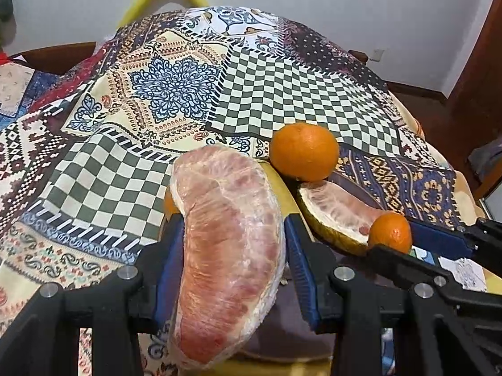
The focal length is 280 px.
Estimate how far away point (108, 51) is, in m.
0.457
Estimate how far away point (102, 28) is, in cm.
116.7
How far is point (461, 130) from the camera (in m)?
1.510
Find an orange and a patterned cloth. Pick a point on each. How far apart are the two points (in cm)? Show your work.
Orange: at (302, 150), depth ≈ 22.0 cm
Patterned cloth: at (57, 199), depth ≈ 18.3 cm
Offset in the image plane ≈ 20.1 cm
Depth offset = 22.0 - 18.3 = 3.7 cm
Straight-line distance = √(offset in the image plane² + depth offset²) = √(20.1² + 3.7²) = 20.4 cm
